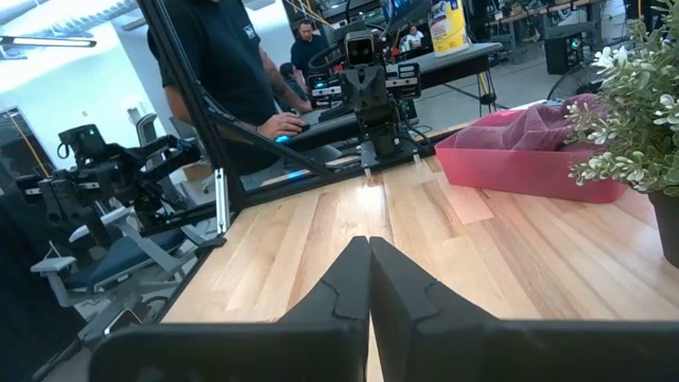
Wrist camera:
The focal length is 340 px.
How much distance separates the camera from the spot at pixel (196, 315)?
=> 459 mm.
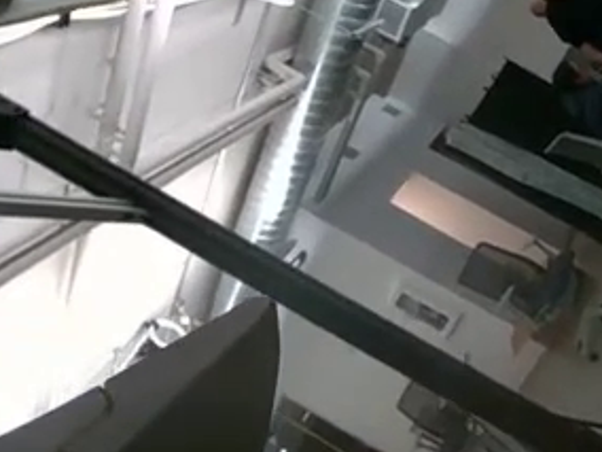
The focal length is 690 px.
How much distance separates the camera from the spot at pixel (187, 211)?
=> 797 mm.
